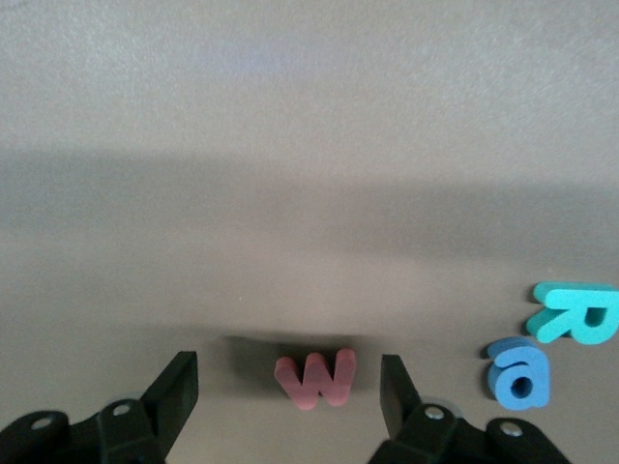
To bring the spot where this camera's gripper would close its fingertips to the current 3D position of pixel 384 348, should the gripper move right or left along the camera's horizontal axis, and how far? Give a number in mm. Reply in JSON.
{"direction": "right", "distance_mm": 43}

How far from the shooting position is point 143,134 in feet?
0.471

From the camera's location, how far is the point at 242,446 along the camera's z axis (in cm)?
18.5

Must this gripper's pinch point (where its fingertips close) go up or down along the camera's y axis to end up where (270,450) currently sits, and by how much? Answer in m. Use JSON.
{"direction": "down", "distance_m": 0.045}

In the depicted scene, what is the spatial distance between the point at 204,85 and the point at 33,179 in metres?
0.080

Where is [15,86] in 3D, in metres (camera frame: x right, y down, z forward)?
(-0.111, -0.056, 0.139)

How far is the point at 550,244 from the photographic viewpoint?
15.4 centimetres

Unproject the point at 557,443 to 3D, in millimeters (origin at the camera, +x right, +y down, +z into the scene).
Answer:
(120, 101, 182)

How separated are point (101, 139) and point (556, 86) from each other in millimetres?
173

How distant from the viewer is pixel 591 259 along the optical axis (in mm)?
156

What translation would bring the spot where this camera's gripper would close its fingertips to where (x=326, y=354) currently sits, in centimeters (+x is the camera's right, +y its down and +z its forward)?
(1.7, -0.9, 0.6)

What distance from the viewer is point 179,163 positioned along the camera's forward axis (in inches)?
5.77

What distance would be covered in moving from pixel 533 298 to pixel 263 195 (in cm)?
12.4

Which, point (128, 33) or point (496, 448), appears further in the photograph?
point (128, 33)

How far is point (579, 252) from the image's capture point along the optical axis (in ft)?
0.509

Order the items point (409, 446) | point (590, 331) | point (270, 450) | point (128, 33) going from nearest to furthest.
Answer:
point (409, 446)
point (128, 33)
point (590, 331)
point (270, 450)

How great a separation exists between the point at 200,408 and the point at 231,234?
0.293 ft

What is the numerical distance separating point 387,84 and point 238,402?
0.507 ft

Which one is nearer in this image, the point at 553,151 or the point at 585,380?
the point at 553,151

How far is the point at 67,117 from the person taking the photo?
0.142 meters

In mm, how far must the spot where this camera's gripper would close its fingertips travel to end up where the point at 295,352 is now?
11

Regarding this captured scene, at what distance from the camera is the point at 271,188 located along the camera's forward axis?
14.9 cm

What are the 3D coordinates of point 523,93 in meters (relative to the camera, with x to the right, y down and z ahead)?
(0.078, -0.053, 0.138)

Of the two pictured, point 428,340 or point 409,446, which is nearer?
point 409,446

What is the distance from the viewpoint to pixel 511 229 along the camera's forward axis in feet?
0.501

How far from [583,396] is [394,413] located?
11.1cm

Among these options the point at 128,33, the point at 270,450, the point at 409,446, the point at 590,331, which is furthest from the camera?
the point at 270,450
